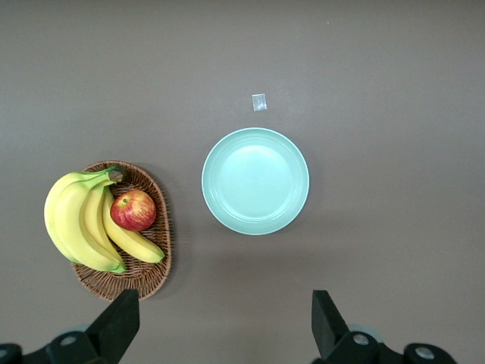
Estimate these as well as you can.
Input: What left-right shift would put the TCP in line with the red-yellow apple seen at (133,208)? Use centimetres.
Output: left 18.4 centimetres
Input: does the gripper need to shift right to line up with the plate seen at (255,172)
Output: yes
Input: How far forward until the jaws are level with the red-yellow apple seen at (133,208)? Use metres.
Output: roughly 0.347 metres
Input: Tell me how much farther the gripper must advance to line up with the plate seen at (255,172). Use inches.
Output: roughly 15.6 inches
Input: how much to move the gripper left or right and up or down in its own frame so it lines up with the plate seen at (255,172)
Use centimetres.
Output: right 2.9 centimetres / up 5.2 centimetres
